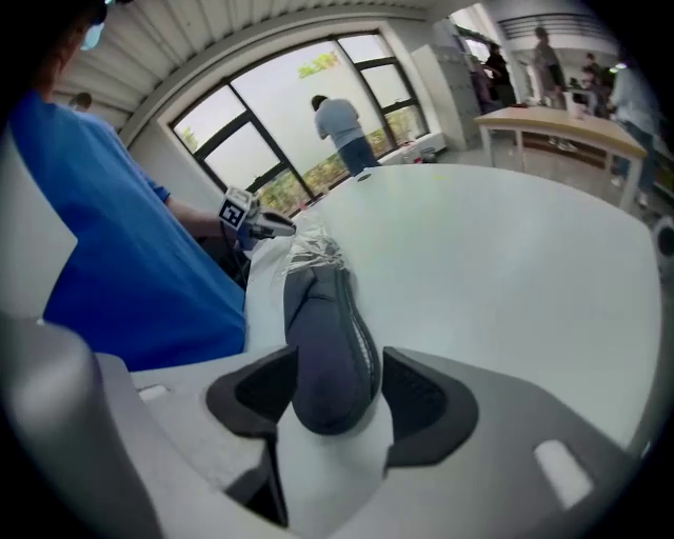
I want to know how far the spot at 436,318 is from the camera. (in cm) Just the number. 12.9
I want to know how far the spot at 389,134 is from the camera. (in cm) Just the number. 204.6
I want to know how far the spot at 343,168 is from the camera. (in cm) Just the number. 221.5
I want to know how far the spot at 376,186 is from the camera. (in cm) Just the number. 40.9
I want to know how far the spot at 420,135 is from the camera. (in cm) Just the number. 219.6
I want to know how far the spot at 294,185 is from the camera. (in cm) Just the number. 212.3
